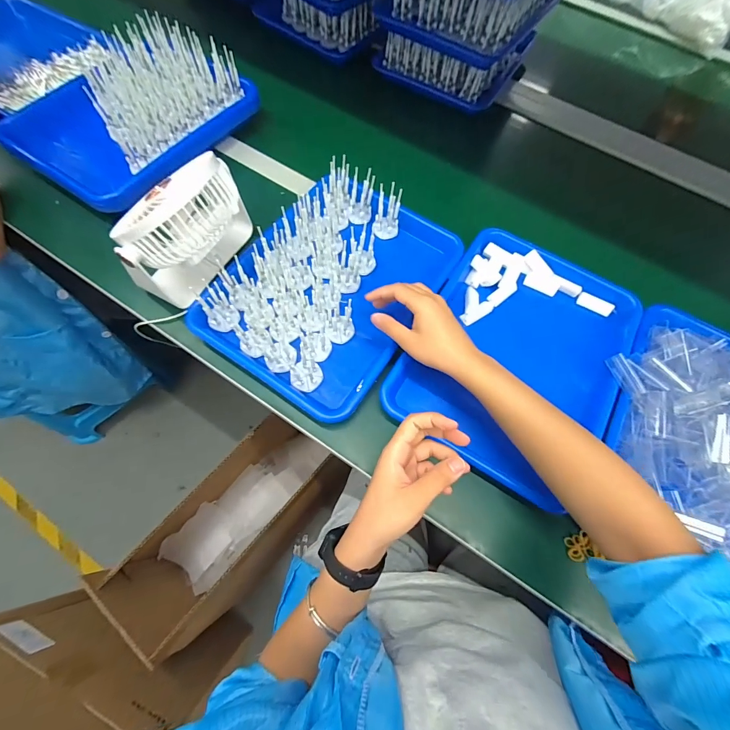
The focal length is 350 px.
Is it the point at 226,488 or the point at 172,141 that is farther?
the point at 226,488

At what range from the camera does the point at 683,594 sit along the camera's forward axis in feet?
0.758

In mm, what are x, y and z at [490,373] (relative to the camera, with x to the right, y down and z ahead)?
(130, 9, 357)

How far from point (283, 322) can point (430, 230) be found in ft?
0.848

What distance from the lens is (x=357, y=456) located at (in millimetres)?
438

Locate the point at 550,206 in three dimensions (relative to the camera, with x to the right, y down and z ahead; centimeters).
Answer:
(49.5, -42.2, 91.9)

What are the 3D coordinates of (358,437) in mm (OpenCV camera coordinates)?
(-8, 92, 443)

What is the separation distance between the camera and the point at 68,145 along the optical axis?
614 millimetres

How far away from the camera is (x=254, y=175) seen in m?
0.560

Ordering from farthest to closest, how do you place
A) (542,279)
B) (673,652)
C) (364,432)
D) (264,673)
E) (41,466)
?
(41,466) > (542,279) > (364,432) > (264,673) > (673,652)

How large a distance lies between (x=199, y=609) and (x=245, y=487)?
32.4cm

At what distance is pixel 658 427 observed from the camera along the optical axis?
1.316ft

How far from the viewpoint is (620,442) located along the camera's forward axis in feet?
1.342

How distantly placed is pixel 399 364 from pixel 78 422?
3.339ft

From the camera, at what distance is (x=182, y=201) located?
349mm

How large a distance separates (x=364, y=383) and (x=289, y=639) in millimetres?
262

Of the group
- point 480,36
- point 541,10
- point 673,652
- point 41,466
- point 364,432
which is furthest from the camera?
point 41,466

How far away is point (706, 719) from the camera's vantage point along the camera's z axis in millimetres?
193

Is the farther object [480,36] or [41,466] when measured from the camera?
[41,466]

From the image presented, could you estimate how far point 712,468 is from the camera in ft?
1.260

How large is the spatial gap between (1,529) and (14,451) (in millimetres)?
294

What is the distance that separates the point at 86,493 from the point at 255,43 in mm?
1360

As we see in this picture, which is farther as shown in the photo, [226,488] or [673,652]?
[226,488]
